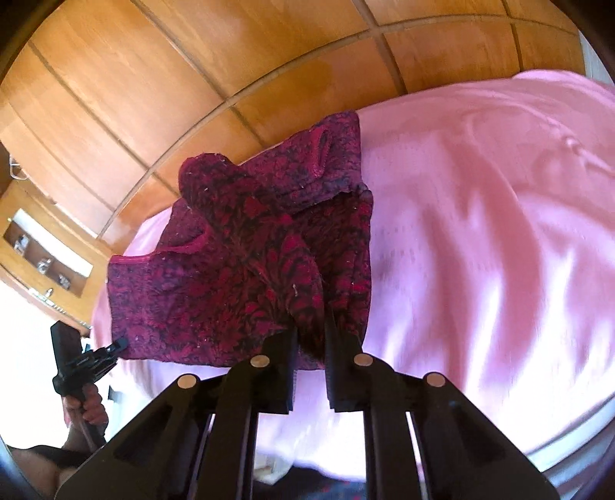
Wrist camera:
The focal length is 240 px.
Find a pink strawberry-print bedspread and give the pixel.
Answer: I don't see any pink strawberry-print bedspread in this image.
Estimate depth: the surface at <472, 95>.
Answer: 267 millimetres.
Need depth of the pink bedspread seen at <481, 230> from the camera.
Answer: About 175 millimetres.
hey which is further back, the surface at <405, 210> or the surface at <200, 118>
Answer: The surface at <200, 118> is farther.
